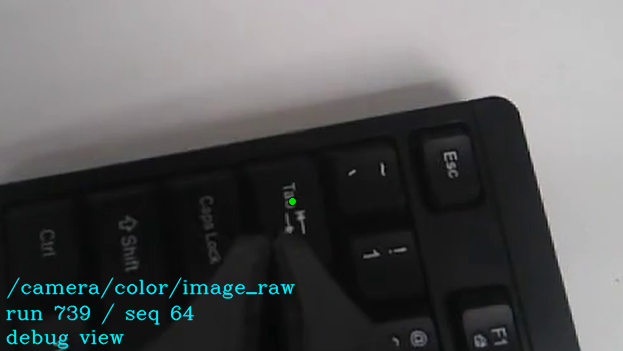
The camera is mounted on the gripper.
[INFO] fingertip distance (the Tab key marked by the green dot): 0.03 m
